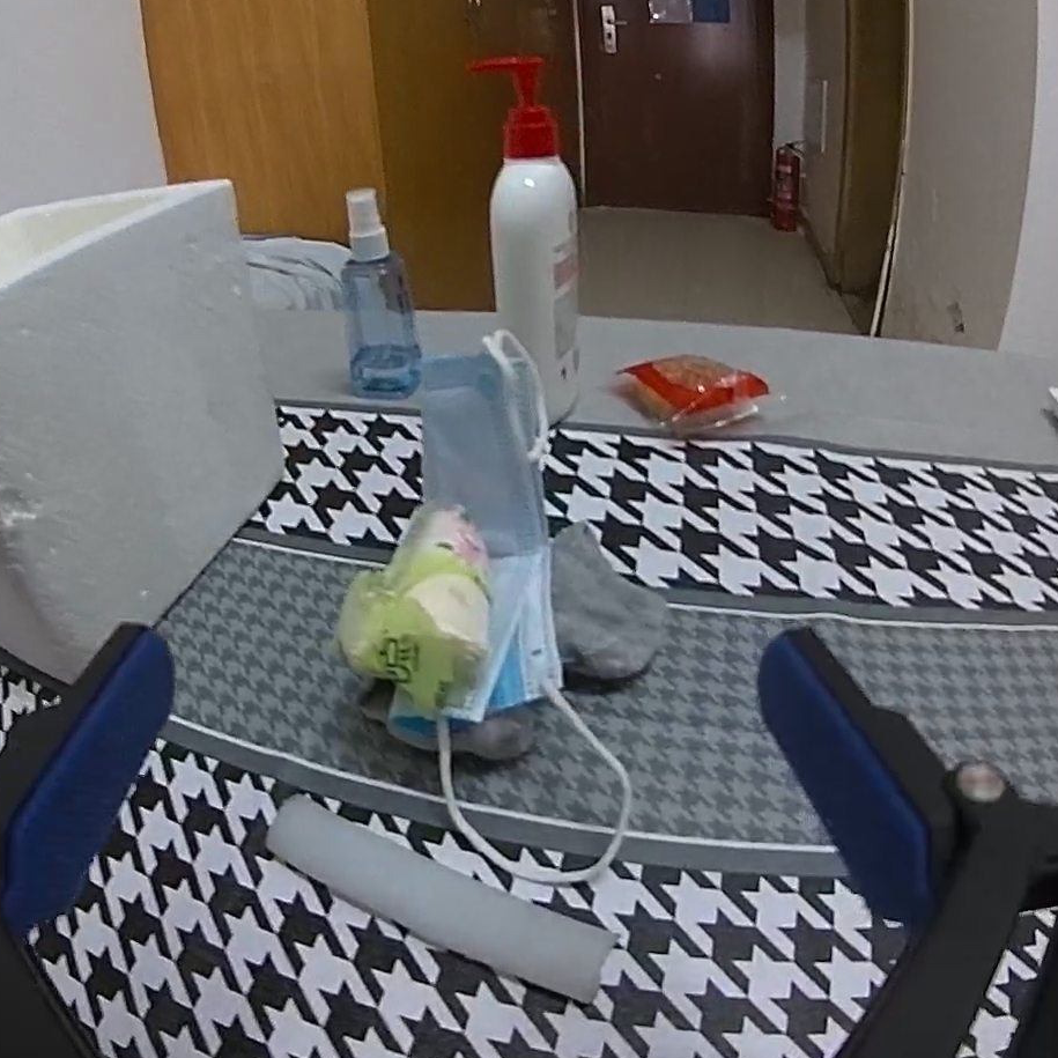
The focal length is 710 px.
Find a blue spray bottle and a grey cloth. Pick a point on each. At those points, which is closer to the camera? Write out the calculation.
Blue spray bottle: at (383, 332), depth ≈ 42.8 cm
Grey cloth: at (614, 623), depth ≈ 25.1 cm
Compare the depths: 25.1 < 42.8
Answer: grey cloth
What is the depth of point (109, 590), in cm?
25.0
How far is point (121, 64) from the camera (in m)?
1.328
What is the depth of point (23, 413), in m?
0.205
